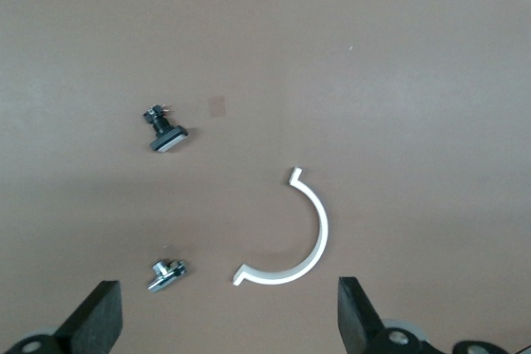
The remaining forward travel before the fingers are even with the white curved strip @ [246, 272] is 37.2 centimetres.
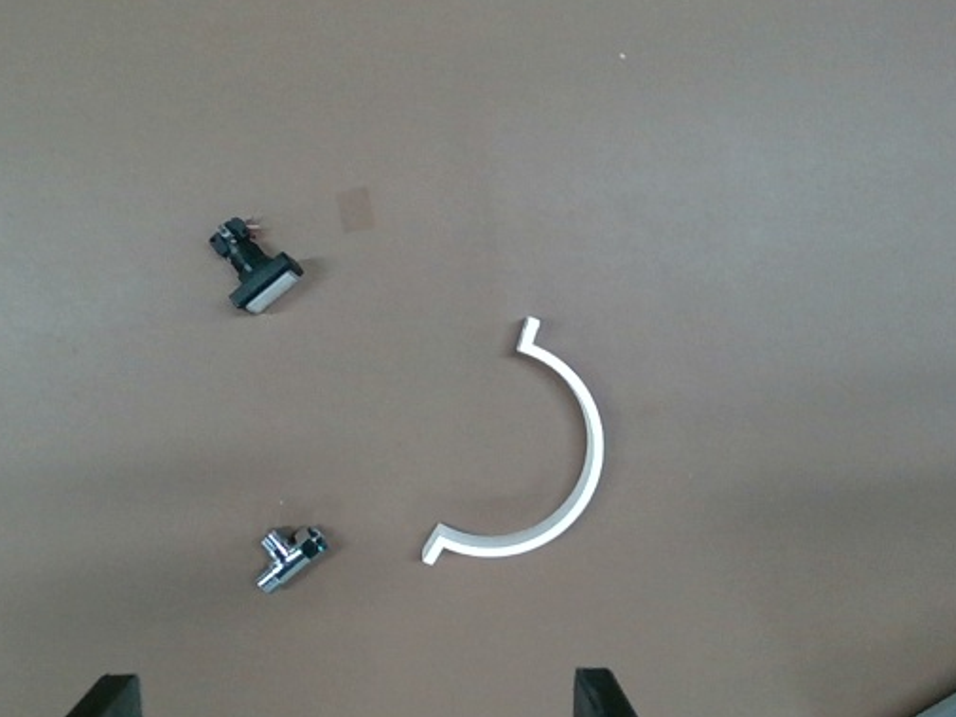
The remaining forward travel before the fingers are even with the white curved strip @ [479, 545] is 37.8 centimetres.
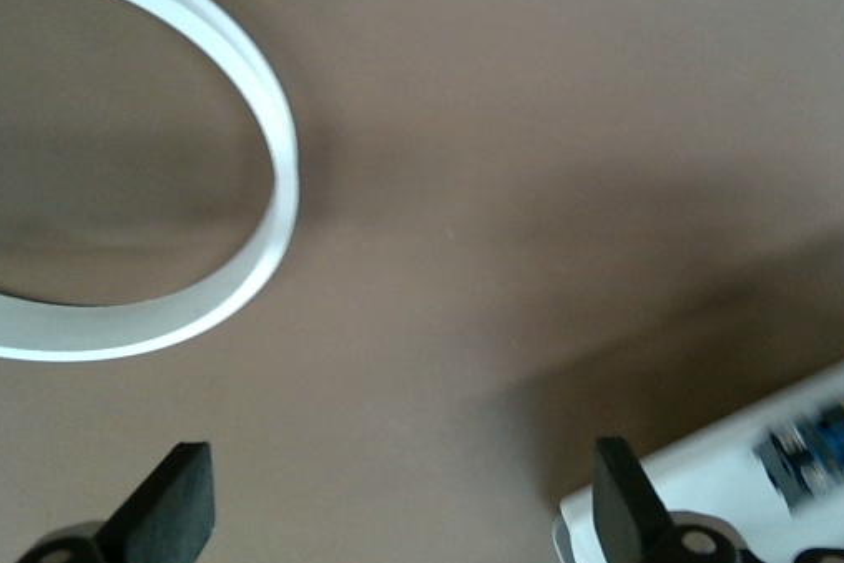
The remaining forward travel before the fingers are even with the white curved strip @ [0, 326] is 8.9 centimetres.
